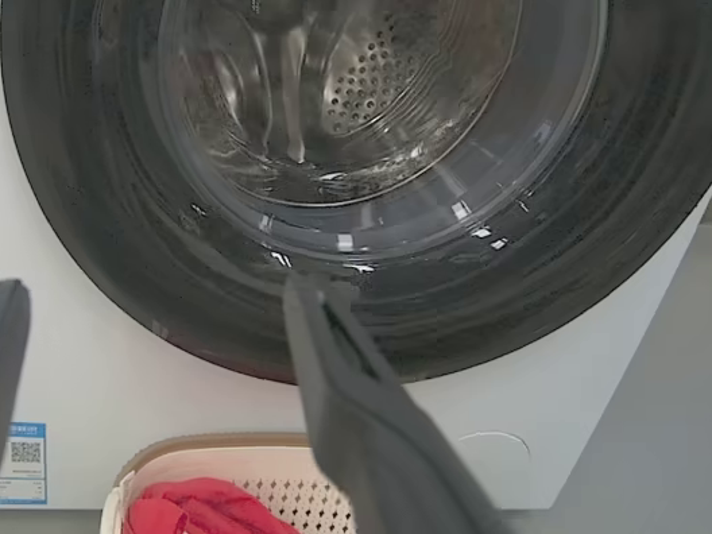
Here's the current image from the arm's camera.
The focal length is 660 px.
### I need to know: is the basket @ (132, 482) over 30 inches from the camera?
No.

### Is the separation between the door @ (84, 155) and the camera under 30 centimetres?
No.

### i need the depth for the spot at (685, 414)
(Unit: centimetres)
It's roughly 97.2 centimetres from the lens.

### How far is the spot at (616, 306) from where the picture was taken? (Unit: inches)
Roughly 24.4 inches from the viewpoint.

